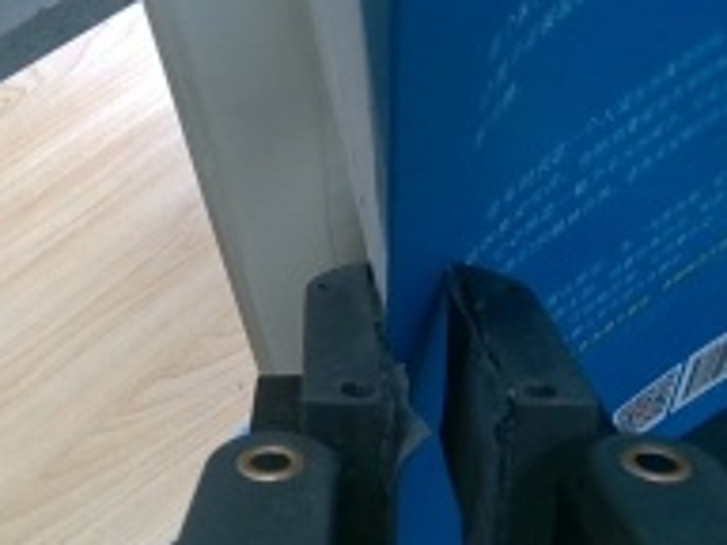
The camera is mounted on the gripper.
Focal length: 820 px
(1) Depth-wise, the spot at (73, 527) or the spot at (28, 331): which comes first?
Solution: the spot at (73, 527)
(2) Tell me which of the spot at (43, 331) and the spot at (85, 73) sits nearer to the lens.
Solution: the spot at (43, 331)
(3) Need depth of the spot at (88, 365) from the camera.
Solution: around 363 mm
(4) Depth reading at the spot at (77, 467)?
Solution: around 332 mm
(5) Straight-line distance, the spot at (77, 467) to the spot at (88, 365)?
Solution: around 50 mm
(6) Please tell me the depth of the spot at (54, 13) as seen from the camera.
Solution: around 1530 mm
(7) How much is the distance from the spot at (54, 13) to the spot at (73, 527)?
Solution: around 1428 mm
